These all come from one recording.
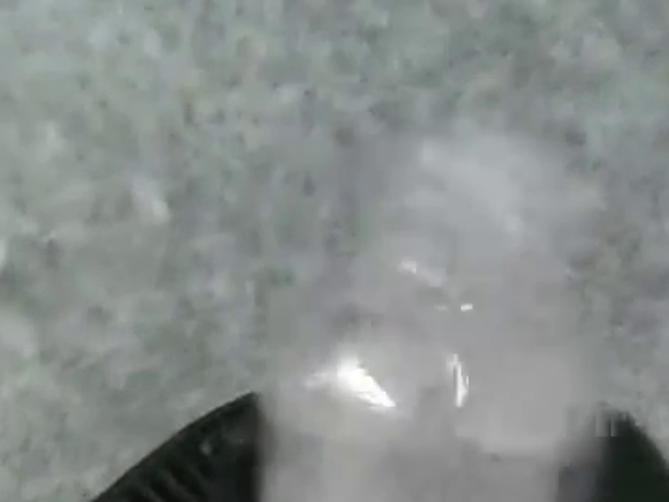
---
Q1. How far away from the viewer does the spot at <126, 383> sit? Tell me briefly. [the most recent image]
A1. I'd estimate 0.131 m.

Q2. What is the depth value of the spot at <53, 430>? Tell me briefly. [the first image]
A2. About 0.135 m.

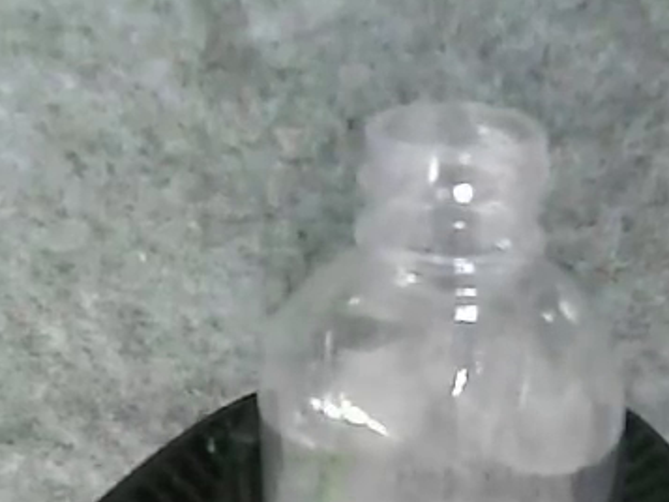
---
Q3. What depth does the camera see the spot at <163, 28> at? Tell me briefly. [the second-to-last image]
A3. The spot at <163, 28> sits about 0.111 m away.

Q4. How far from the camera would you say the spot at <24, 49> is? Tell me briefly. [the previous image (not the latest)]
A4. The depth is 0.113 m.

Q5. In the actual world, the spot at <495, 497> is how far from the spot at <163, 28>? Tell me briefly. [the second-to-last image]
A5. Estimated: 0.079 m.

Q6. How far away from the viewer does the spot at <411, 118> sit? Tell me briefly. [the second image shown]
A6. 0.107 m from the camera.

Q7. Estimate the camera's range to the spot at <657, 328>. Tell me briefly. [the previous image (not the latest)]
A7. 0.126 m from the camera.

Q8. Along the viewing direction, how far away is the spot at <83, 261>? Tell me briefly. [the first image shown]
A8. Roughly 0.124 m from the viewpoint.

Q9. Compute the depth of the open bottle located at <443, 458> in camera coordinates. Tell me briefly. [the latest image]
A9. I'd say 0.118 m.

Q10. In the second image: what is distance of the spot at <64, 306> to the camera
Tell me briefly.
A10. I'd estimate 0.124 m.

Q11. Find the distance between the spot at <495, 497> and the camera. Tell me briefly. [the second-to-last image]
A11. Around 0.121 m.

